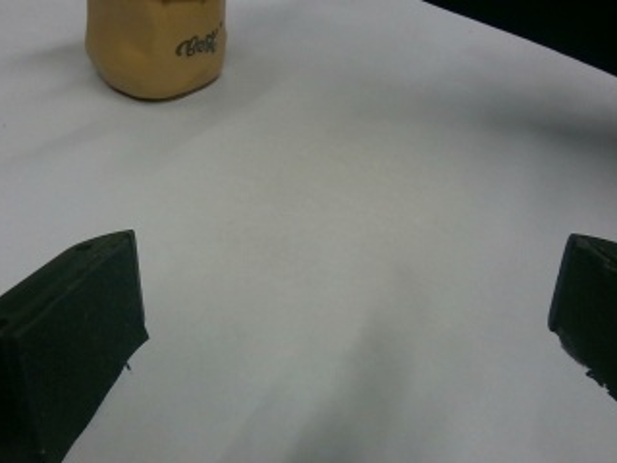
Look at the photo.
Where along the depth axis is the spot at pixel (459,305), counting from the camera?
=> 19.3cm
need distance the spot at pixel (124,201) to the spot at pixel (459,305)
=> 16.4cm
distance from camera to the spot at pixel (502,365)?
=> 17.5cm
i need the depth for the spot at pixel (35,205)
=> 18.6cm
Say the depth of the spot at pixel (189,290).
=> 17.1cm
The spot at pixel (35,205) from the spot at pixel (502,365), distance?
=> 21.5cm
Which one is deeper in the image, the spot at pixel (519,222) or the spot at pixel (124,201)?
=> the spot at pixel (519,222)
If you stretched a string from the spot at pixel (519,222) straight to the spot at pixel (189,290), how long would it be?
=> 18.9cm
